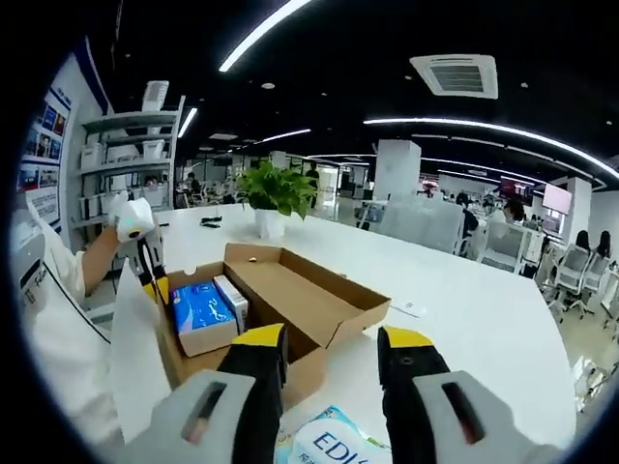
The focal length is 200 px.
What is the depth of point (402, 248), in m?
0.88
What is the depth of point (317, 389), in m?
0.22
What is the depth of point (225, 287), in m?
0.34
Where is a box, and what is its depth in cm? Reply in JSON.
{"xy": [205, 321], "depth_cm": 24.7}
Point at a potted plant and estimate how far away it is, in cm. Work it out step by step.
Position in the image: (278, 192)
Edges: (253, 208), (308, 182)
Span in the image = √((308 - 253)² + (208 - 182)²) = 61 px
True span ≈ 25.8 cm
Depth = focal length × true span / span in the image = 200 × 25.8 / 61 = 84.6 cm
